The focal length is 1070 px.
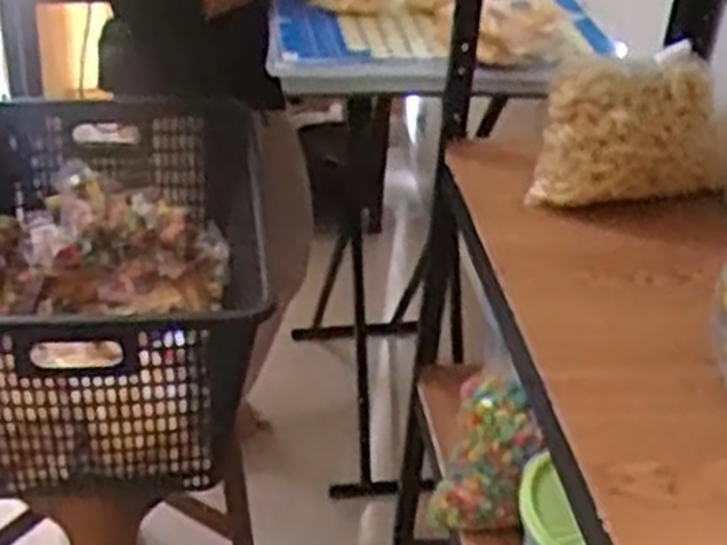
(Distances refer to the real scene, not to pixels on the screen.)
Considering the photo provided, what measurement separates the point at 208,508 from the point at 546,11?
2.967ft

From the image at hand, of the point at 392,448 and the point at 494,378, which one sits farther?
the point at 392,448

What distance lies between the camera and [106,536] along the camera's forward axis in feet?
4.364

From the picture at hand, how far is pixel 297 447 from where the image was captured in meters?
2.075

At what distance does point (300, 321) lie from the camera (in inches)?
88.42

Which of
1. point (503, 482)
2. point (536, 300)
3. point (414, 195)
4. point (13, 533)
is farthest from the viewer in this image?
point (414, 195)

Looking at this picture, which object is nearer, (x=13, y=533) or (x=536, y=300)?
(x=536, y=300)

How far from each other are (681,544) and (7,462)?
30.31 inches

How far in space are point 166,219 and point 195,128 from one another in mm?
167

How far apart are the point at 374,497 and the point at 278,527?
7.33 inches

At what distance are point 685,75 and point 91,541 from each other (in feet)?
2.954

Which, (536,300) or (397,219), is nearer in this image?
(536,300)

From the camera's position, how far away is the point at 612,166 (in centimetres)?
118.9

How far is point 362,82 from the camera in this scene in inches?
54.26

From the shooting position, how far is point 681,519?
84.1 centimetres

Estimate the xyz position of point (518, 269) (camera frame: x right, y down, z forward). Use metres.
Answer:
(0.159, -0.004, 1.116)

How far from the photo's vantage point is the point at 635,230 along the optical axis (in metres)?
1.204

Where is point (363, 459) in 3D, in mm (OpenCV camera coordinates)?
(0, 353, 2027)

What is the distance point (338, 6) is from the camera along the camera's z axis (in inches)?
65.03

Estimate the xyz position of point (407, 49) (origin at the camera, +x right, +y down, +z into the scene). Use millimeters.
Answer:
(67, -339, 1635)

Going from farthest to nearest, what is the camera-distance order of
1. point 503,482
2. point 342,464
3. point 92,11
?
point 92,11
point 342,464
point 503,482

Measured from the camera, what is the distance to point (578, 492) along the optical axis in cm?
88.0

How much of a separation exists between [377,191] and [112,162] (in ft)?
3.826
